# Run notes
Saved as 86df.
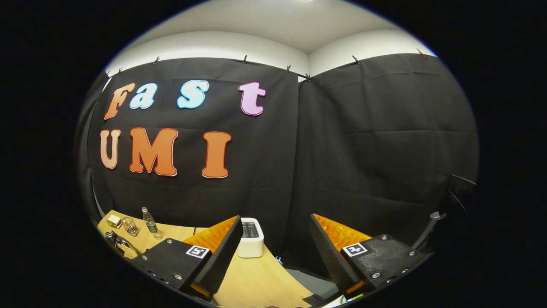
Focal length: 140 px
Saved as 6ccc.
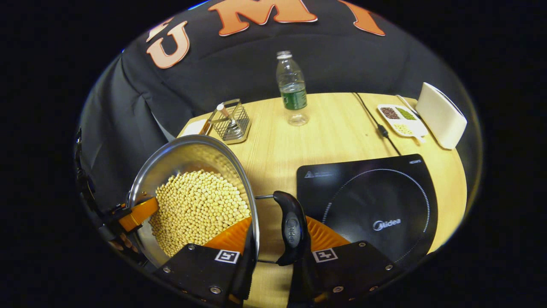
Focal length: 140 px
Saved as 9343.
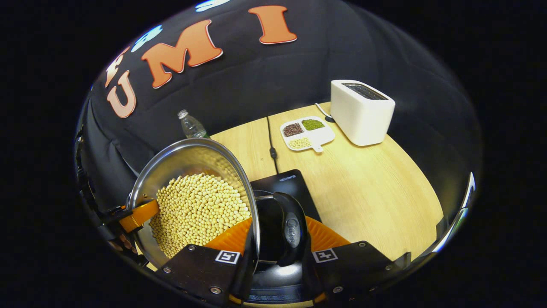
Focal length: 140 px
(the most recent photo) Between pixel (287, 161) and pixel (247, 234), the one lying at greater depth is pixel (287, 161).
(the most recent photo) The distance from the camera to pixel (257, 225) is 102 mm.
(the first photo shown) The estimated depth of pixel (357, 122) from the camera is 752 mm.
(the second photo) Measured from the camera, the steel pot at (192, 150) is 186 mm away.
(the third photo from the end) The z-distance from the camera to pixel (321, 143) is 1046 mm.
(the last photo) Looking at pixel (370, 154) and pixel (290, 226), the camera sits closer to pixel (290, 226).
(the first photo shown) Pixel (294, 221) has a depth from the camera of 1142 mm.
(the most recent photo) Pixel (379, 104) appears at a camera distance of 192 mm.
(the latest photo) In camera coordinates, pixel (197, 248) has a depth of 62 mm.
